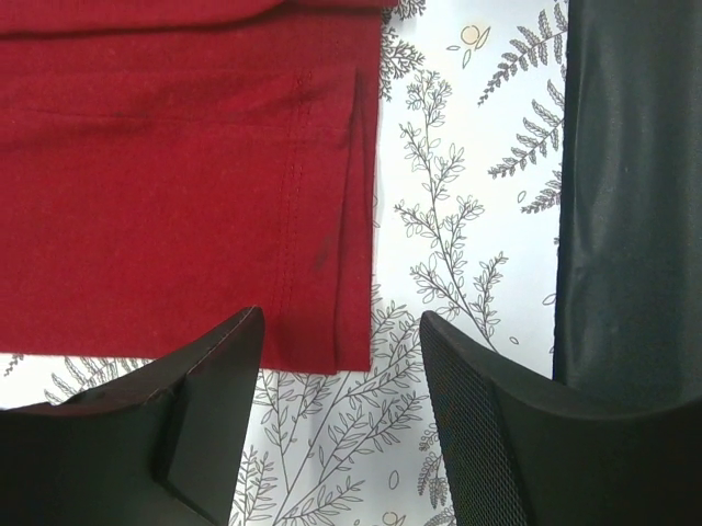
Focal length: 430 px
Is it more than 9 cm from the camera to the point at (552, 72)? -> yes
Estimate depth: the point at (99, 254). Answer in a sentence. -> Seen from the camera, the point at (99, 254) lies at a depth of 17.7 cm.
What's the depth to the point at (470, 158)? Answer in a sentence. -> The point at (470, 158) lies at roughly 17.1 cm from the camera.
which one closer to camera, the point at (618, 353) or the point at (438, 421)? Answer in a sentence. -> Between the point at (618, 353) and the point at (438, 421), the one closer to the camera is the point at (438, 421).
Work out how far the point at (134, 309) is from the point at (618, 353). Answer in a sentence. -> Going straight from the point at (134, 309) to the point at (618, 353) covers 19.8 cm.
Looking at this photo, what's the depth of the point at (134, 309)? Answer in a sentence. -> From the viewpoint of this photo, the point at (134, 309) is 17.8 cm away.
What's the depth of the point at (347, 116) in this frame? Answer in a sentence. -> From where the picture was taken, the point at (347, 116) is about 17.1 cm away.
